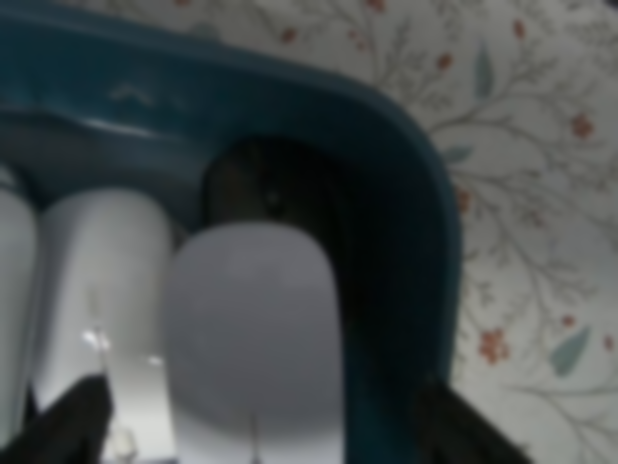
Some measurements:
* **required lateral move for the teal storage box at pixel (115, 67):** left
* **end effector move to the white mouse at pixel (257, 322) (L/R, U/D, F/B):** 4 mm left; 4 mm up; 21 mm forward
